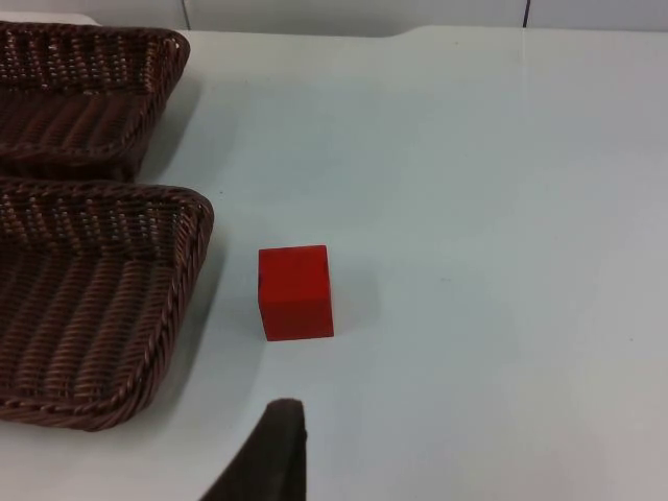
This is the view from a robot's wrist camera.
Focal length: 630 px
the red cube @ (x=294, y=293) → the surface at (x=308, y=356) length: 2.1 inches
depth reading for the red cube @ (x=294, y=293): 17.0 inches
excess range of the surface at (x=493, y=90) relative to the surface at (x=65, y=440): 8.9 inches
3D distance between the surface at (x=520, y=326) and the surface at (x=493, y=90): 11.5 inches
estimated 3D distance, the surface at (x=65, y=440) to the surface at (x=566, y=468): 12.7 inches
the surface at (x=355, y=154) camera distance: 23.5 inches
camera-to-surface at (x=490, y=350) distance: 17.8 inches
